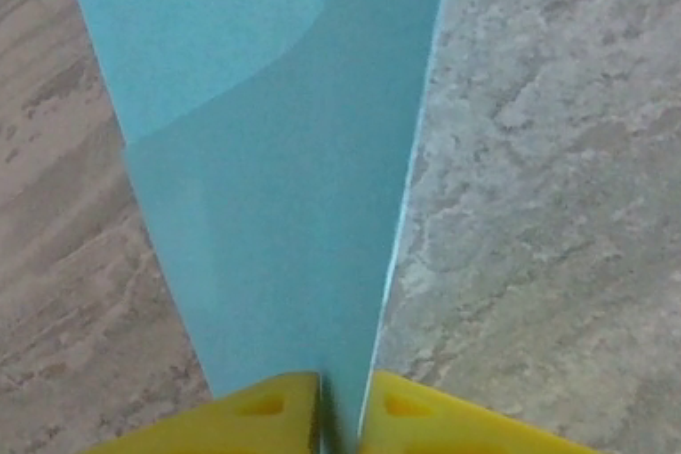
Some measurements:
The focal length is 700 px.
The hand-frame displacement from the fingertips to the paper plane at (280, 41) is 1 centimetre left, 4 centimetres up and 4 centimetres forward.
